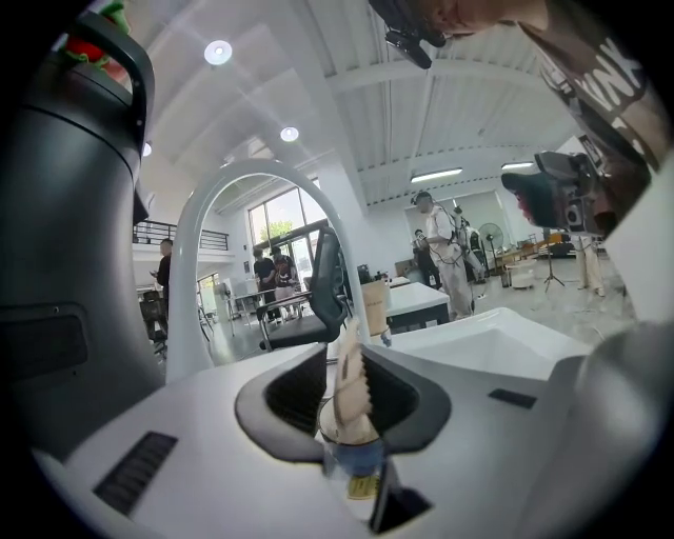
Judge whether the point at (x=421, y=294) lies more than 2.1 m away from the camera.
Answer:
no
What's the camera depth reading for the point at (x=297, y=150), in meters? A rough figure will do.
Answer:
4.4 m
Judge whether the point at (x=367, y=151) lies more than 1.4 m away from the camera.
Answer:
yes
what is the distance from camera to the point at (x=448, y=156) minus the distance to the point at (x=390, y=300)
(Unit: meters) A rough figure will do.
Answer:
1.6 m
Nearer to camera: the point at (x=390, y=210), or the point at (x=256, y=268)?
Answer:
the point at (x=256, y=268)
Please compute the straight-line distance between the point at (x=390, y=300) and the point at (x=367, y=151). (Unit: meters) A rough figure will do.
Answer:
2.6 m
